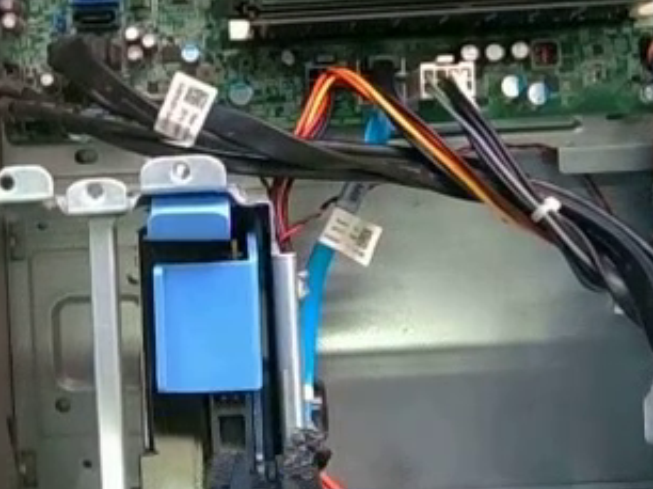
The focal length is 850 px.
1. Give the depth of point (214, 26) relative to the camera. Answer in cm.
30.3 cm
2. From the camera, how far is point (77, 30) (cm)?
29.8 cm
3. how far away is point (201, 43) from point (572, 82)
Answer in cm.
13.7 cm
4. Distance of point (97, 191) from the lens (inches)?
6.6 in
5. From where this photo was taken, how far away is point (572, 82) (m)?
0.319 m
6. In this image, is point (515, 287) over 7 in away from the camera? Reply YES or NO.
YES
